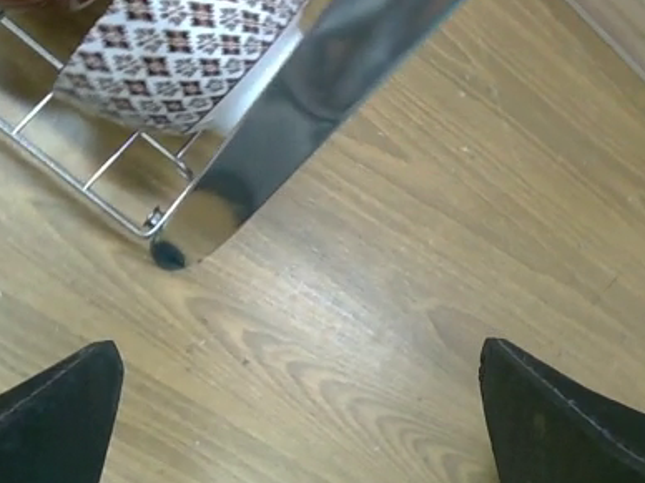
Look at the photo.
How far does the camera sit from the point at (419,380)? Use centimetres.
Around 37.5cm.
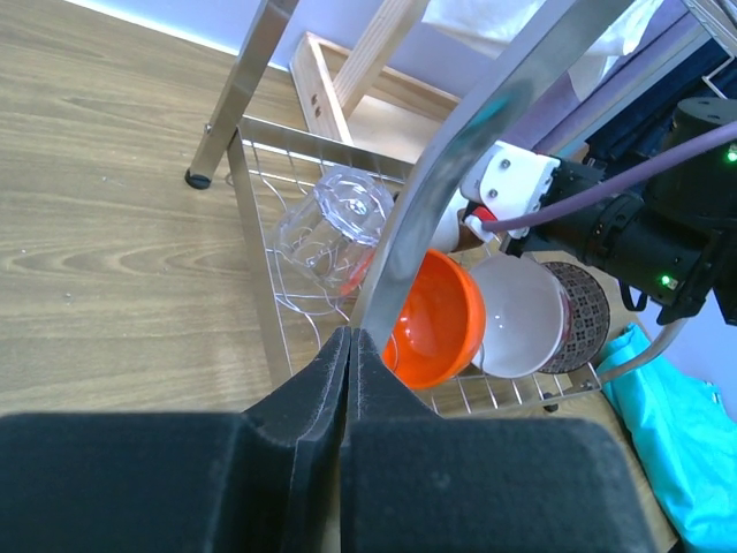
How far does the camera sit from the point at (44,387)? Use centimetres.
Around 27.3cm.
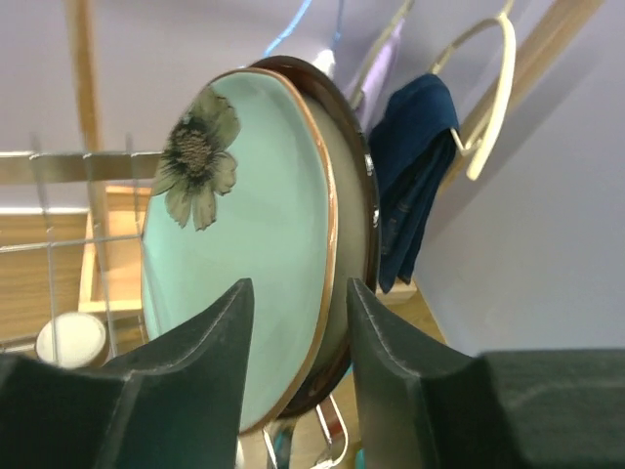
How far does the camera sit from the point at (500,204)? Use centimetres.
Around 67.4cm.
